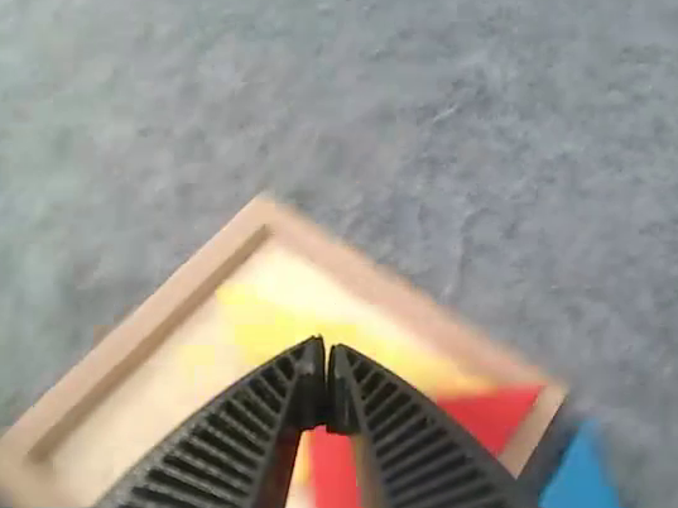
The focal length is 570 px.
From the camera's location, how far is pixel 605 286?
0.201 meters

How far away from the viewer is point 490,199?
218mm

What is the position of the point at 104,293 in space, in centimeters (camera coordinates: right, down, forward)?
(-8.0, 1.4, 19.9)

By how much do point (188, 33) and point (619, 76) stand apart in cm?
19.1

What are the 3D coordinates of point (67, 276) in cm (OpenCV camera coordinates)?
(-9.4, 0.8, 20.2)

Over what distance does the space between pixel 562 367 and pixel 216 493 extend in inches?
5.41

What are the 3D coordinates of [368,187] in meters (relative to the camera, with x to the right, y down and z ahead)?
(0.011, -0.026, 0.220)

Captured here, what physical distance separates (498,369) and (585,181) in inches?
3.52

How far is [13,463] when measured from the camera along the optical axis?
16.6cm

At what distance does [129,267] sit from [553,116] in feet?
0.581

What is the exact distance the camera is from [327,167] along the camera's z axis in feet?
0.737

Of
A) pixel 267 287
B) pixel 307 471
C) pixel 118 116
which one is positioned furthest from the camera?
pixel 118 116

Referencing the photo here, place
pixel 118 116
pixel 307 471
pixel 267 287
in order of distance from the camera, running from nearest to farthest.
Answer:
pixel 307 471
pixel 267 287
pixel 118 116

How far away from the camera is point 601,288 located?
200 mm

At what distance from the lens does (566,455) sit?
16.8 cm

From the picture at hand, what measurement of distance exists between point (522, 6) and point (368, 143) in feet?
0.361

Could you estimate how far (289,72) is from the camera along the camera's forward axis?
0.249 m

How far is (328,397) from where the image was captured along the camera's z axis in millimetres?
122

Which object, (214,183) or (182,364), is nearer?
(182,364)

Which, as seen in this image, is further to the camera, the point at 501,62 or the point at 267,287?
the point at 501,62

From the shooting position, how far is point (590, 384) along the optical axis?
0.604ft

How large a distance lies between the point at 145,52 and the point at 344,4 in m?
0.093

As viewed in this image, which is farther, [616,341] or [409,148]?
[409,148]
